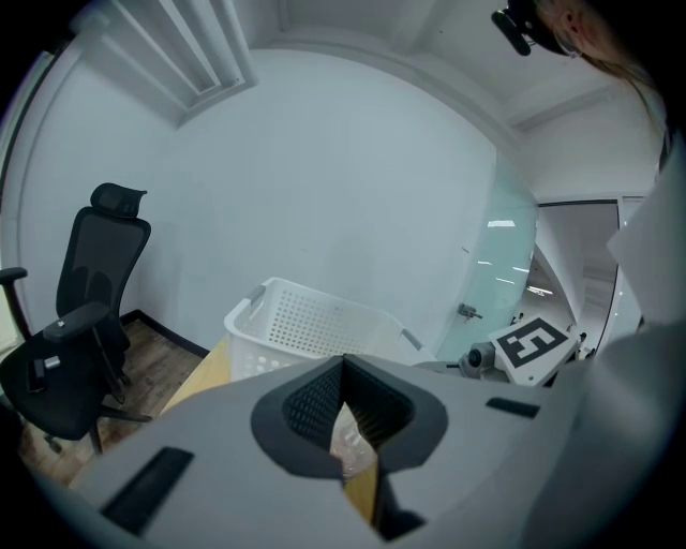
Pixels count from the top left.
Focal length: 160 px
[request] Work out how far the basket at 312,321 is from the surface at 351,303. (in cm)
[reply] 12 cm
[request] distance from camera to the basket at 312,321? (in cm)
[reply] 43 cm
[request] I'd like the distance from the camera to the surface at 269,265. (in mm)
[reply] 890 mm
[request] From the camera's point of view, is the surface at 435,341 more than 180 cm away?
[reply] nope
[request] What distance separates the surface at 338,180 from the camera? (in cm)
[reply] 85 cm
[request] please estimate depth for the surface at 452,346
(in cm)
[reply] 110 cm
